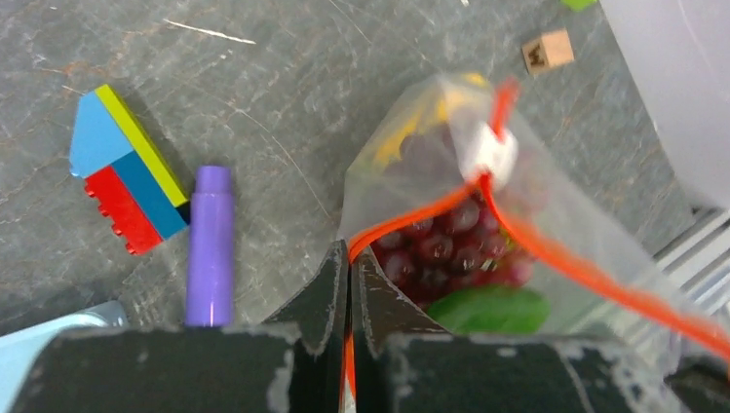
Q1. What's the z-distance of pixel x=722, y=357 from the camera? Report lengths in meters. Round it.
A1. 0.13 m

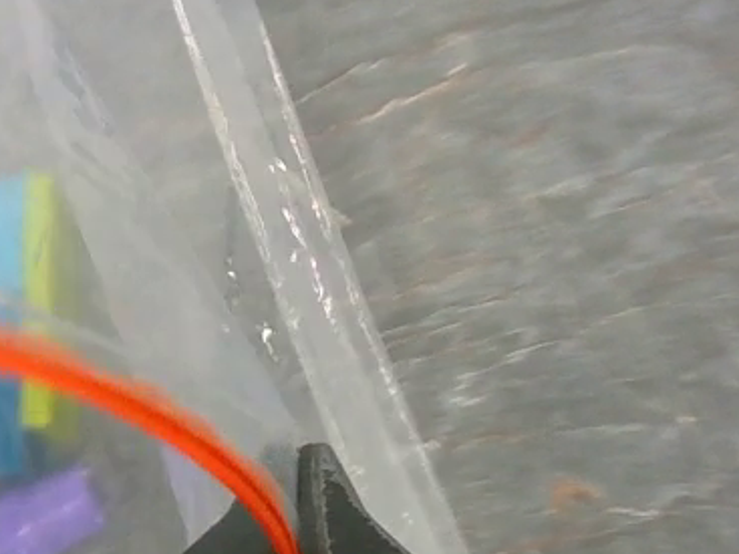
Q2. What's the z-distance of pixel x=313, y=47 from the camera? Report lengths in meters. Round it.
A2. 0.38 m

